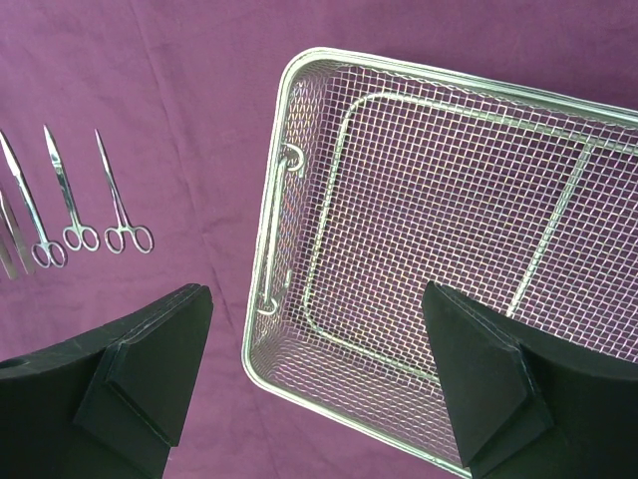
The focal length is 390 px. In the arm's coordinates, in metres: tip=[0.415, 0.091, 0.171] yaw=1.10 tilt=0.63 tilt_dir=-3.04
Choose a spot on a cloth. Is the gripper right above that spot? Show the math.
Cloth: at (173, 79)
Going straight down, the gripper lands at: (392, 193)
Gap right in the image: about -0.188 m
Gap up in the image: about 0.080 m
Image right, in the arm's axes = (cos(yaw), sin(yaw)) = (cos(1.10), sin(1.10)) = (0.454, 0.891)
Image up, in the arm's axes = (-sin(yaw), cos(yaw)) = (-0.891, 0.454)
Move = gap right * image right + gap up * image up = -0.188 * (0.454, 0.891) + 0.080 * (-0.891, 0.454) = (-0.157, -0.131) m
Goal = tip + move = (0.415, 0.091) + (-0.157, -0.131) = (0.258, -0.040) m
Length of the move = sqrt((-0.157)^2 + (-0.131)^2) = 0.204 m
Lined up (within 0.02 m)? 0.204 >= 0.02, so no
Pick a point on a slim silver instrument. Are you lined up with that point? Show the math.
Slim silver instrument: at (78, 235)
Going straight down, the gripper lands at: (392, 193)
Gap right in the image: about -0.339 m
Gap up in the image: about -0.077 m
Image right, in the arm's axes = (cos(yaw), sin(yaw)) = (cos(1.10), sin(1.10)) = (0.454, 0.891)
Image up, in the arm's axes = (-sin(yaw), cos(yaw)) = (-0.891, 0.454)
Move = gap right * image right + gap up * image up = -0.339 * (0.454, 0.891) + (-0.077) * (-0.891, 0.454) = (-0.085, -0.337) m
Goal = tip + move = (0.415, 0.091) + (-0.085, -0.337) = (0.330, -0.246) m
Length of the move = sqrt((-0.085)^2 + (-0.337)^2) = 0.348 m
Lined up (within 0.02 m)? 0.348 >= 0.02, so no
